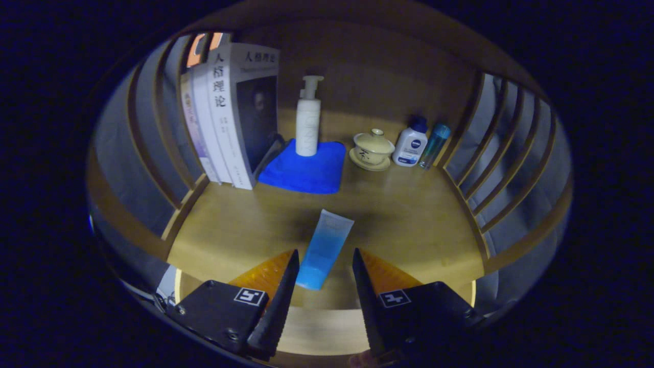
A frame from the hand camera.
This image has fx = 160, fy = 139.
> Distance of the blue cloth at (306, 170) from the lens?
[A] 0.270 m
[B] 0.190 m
A
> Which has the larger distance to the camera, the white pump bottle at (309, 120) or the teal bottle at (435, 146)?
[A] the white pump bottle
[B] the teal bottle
B
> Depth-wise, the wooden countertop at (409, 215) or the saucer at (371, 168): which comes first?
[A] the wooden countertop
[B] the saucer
A
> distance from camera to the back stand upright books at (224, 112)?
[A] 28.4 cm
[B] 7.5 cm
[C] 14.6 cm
C
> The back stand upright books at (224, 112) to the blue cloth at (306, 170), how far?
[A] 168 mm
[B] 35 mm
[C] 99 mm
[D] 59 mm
A
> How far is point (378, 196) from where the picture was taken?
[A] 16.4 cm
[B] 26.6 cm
B
